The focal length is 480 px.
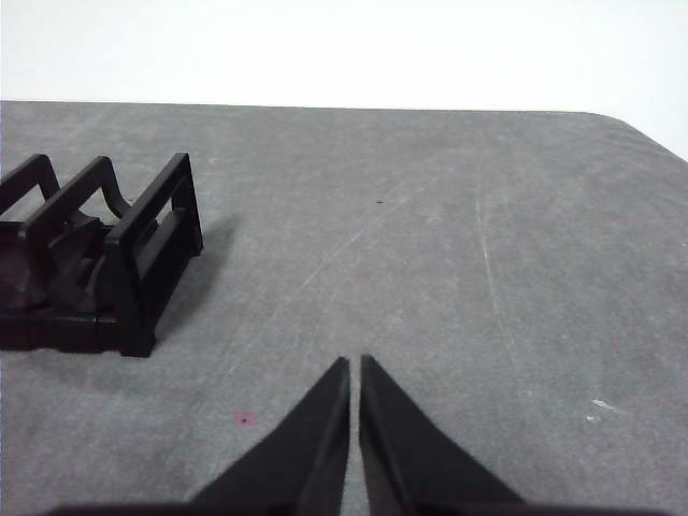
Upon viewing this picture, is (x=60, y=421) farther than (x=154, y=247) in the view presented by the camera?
No

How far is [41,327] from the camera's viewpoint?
272 millimetres

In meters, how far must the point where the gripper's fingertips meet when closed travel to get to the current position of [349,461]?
0.126

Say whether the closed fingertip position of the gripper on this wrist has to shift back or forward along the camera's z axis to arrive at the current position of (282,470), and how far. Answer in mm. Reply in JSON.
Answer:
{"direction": "back", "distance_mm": 50}

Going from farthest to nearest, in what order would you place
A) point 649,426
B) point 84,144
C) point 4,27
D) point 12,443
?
point 4,27
point 84,144
point 649,426
point 12,443

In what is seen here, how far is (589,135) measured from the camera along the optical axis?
0.641m

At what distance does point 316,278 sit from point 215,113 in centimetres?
39.5

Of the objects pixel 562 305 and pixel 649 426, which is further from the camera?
pixel 562 305

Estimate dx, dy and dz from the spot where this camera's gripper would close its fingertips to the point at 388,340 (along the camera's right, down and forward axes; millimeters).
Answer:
(21, 22, 176)

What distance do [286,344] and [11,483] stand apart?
0.145 meters

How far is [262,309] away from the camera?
319 millimetres

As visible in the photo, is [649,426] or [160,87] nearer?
[649,426]

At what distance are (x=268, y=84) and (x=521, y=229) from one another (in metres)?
0.420

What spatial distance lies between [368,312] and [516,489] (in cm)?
13.7

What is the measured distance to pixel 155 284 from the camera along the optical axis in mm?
295

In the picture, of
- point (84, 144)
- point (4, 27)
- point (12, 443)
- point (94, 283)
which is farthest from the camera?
point (4, 27)

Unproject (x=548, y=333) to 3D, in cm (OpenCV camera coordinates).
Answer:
(12.5, 5.0, 31.1)

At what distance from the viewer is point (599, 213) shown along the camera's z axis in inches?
17.92

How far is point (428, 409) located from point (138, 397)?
153 millimetres

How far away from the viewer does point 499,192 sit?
482mm

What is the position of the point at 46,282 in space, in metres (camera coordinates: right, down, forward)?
(-0.166, 0.014, 0.264)

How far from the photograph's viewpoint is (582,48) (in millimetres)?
660

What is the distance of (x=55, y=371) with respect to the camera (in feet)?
0.880

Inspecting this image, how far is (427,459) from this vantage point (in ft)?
0.249

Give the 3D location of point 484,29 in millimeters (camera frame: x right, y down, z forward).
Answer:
(173, -299, 642)

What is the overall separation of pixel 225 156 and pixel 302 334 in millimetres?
297

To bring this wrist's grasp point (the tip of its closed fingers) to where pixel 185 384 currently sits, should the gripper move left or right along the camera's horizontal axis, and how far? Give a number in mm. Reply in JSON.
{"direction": "left", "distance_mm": 92}
